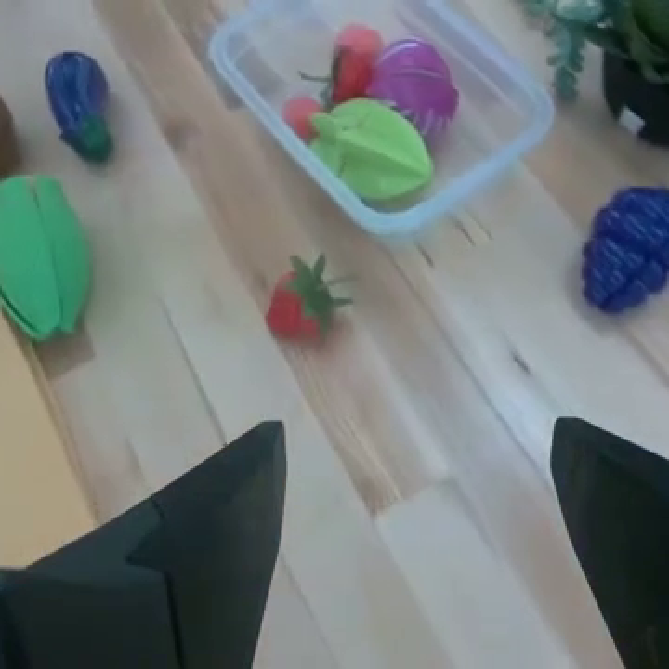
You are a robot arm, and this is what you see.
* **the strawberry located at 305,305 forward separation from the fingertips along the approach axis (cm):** 18.6
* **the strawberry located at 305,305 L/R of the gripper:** left
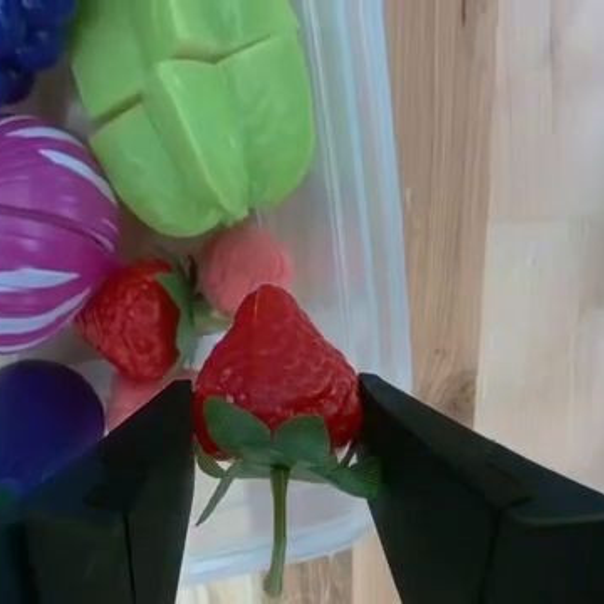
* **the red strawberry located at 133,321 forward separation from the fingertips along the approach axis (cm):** 2.7
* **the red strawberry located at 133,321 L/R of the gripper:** left
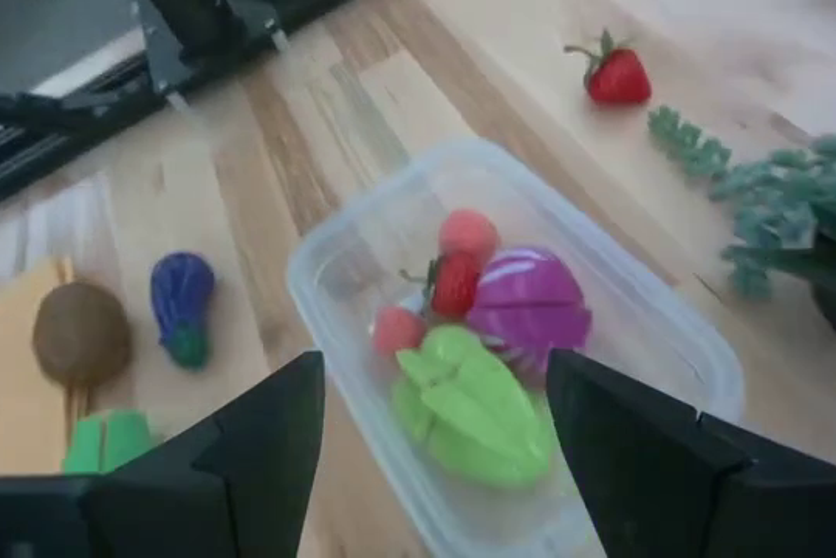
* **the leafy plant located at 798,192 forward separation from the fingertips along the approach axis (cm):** 8.2
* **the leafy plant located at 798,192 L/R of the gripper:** right
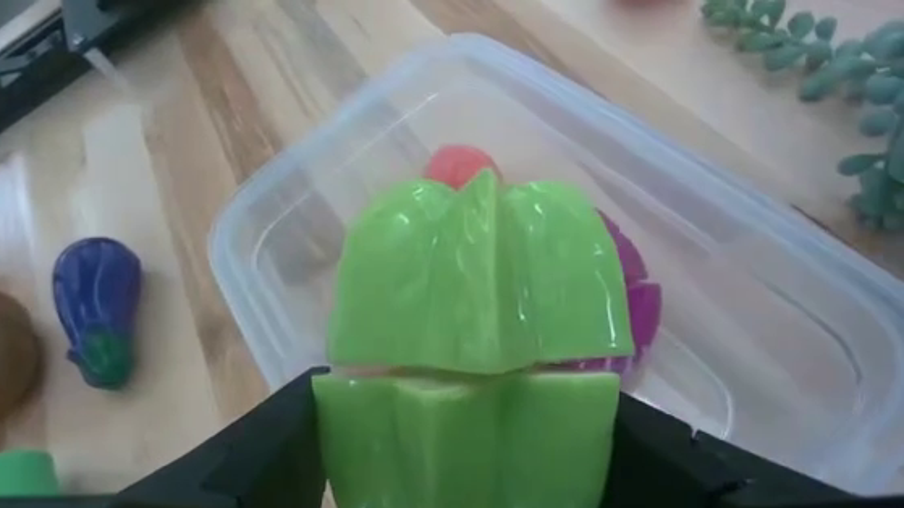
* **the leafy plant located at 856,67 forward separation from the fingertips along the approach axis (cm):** 8.9
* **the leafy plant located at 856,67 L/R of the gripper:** right
